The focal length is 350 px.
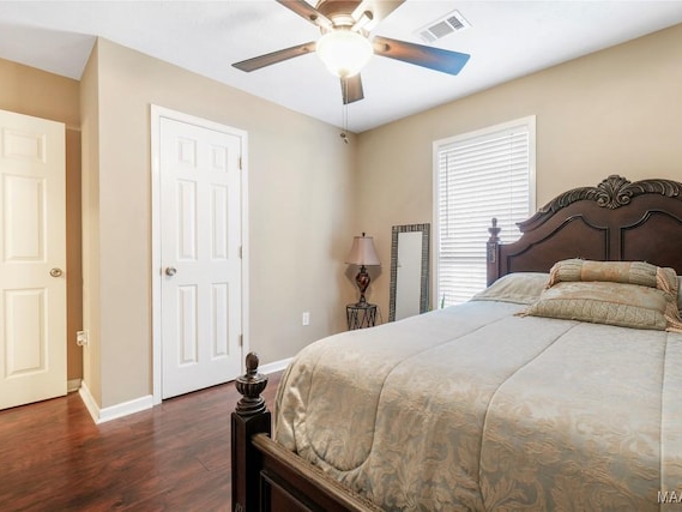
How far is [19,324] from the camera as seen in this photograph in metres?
2.63

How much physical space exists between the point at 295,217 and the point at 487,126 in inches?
77.5

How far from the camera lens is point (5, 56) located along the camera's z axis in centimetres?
260

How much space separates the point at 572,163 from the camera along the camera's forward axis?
257 centimetres

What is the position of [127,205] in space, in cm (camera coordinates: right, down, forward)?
(-149, -35, 249)

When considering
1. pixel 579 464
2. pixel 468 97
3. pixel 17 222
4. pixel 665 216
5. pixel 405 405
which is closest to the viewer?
pixel 579 464

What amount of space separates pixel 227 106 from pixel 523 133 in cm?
251

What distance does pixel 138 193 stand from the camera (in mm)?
2540

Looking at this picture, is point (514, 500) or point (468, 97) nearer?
point (514, 500)

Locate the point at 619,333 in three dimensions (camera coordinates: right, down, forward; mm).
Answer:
(1172, 329, 1434)

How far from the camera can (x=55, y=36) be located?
93.1 inches

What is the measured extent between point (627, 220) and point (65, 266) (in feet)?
13.4

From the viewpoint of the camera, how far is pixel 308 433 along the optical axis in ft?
3.78

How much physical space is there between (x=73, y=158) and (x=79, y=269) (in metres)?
0.90

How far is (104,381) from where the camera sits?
2.36 metres

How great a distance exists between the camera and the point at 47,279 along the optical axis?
273 cm

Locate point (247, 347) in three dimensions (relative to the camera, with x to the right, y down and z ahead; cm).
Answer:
(-83, 82, 316)

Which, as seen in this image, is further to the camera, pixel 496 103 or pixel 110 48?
pixel 496 103

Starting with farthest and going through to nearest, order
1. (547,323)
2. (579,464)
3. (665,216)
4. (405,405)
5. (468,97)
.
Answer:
(468,97) > (665,216) > (547,323) > (405,405) > (579,464)

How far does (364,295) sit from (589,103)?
2647 millimetres

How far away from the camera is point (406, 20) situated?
2.16 m

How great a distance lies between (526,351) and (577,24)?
7.31 ft

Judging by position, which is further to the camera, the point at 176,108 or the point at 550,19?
the point at 176,108
